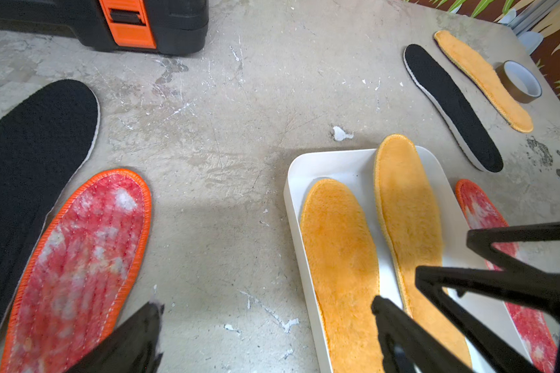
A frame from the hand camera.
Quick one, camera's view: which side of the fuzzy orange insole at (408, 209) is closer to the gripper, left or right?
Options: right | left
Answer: left
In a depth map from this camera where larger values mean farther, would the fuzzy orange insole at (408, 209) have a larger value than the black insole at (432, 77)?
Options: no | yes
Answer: no
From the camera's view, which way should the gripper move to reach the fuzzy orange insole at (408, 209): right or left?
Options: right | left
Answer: right
